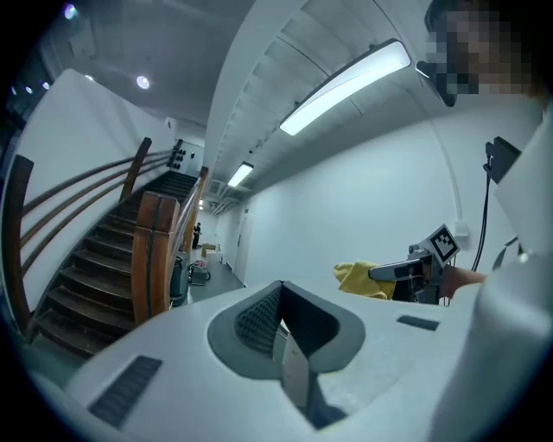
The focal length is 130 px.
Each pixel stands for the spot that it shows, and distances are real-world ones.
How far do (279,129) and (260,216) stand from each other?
1579 millimetres

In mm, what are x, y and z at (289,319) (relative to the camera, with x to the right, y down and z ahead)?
(8, 80, 88)

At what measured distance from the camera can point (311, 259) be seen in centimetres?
133.8

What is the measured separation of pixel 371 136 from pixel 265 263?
86.00 inches

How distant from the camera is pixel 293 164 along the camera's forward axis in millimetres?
2011

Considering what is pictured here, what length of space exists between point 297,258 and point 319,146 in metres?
1.499

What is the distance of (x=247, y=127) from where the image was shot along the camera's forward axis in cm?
152.2

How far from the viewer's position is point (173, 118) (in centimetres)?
238.2

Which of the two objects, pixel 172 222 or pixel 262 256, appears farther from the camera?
pixel 262 256

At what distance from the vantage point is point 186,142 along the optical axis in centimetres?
336.3

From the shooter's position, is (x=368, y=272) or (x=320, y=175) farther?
(x=320, y=175)

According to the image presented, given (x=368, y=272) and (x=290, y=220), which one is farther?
(x=290, y=220)

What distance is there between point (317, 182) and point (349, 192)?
0.470m

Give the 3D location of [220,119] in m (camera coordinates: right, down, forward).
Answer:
(-0.653, -1.142, 1.189)

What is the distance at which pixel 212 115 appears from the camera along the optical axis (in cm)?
111.8

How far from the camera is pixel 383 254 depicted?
2.555ft

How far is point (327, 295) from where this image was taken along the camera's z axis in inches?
2.90

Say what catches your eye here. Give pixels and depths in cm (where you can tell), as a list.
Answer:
- staircase (104, 277)
- cloth (356, 279): 22.1 cm
